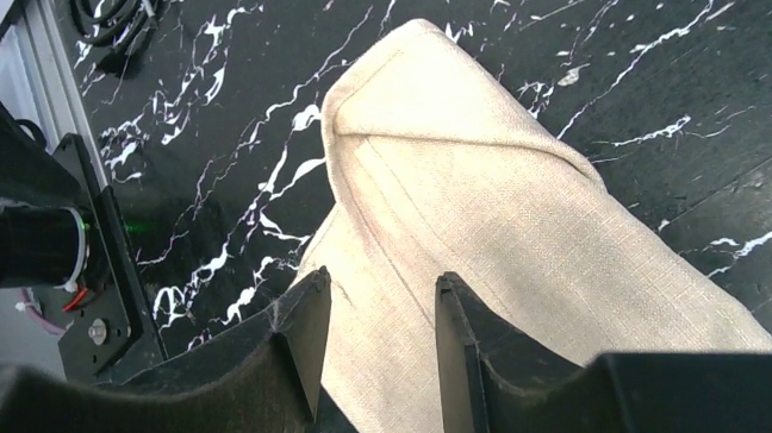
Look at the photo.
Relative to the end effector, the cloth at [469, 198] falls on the right.
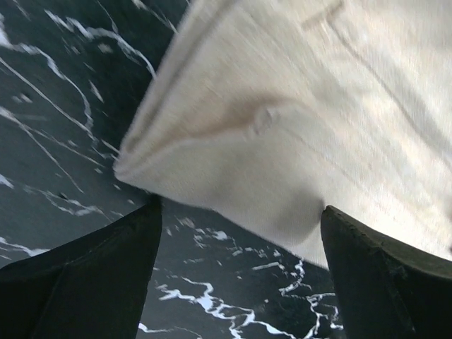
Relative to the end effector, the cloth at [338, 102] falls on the right.
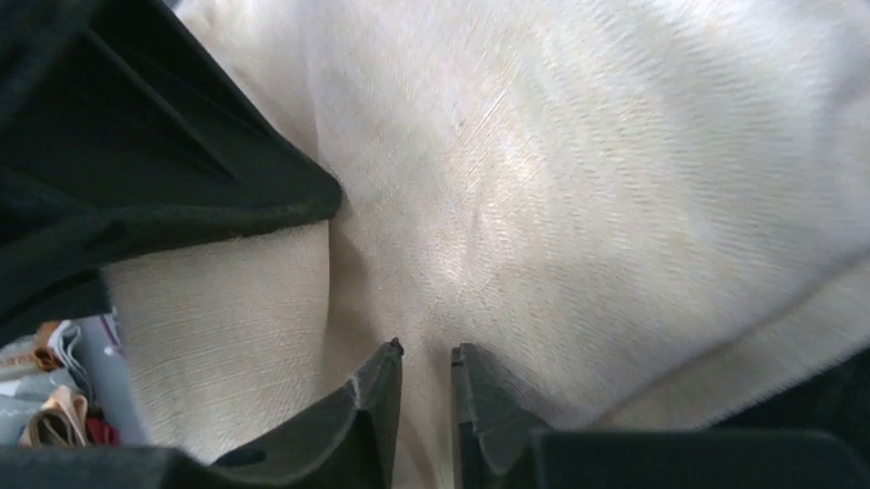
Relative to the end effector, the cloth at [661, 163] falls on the right.
